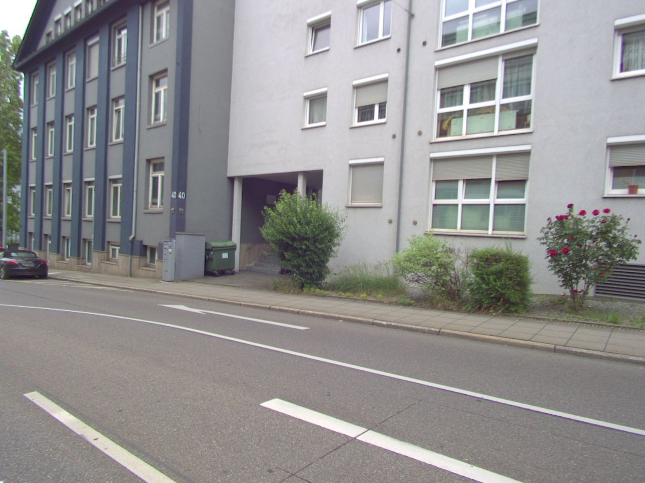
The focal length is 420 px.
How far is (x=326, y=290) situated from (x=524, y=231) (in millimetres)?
5765

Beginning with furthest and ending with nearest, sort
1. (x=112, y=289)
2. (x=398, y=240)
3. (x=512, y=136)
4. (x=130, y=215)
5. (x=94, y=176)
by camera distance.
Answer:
(x=94, y=176) > (x=130, y=215) > (x=112, y=289) > (x=398, y=240) > (x=512, y=136)

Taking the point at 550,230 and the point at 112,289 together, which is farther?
the point at 112,289

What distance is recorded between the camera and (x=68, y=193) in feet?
81.0

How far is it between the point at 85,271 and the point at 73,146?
7329mm

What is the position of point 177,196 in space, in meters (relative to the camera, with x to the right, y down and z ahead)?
(-5.96, -1.79, 16.83)

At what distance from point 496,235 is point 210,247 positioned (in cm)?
1075

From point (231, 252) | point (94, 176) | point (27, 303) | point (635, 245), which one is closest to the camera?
point (635, 245)

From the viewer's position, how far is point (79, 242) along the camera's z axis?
2280 centimetres

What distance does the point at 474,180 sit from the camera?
41.6 feet

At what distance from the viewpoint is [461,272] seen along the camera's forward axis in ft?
33.2

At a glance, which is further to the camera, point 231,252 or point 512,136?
point 231,252

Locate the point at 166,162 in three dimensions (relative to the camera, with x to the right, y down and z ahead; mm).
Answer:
(-6645, -3285, 17491)

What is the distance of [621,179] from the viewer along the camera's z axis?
10524 mm

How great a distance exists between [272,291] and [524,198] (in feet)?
25.5

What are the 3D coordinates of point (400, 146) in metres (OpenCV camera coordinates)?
(2.50, -2.98, 13.75)

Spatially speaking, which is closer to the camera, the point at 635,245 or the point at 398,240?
the point at 635,245

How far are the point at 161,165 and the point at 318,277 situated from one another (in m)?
11.5

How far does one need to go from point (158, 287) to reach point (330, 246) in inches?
264

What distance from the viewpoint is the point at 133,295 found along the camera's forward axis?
1306 centimetres

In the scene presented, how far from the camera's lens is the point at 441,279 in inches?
410

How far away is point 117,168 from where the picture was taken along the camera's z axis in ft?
66.2

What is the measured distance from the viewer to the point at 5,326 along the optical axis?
7.22 m
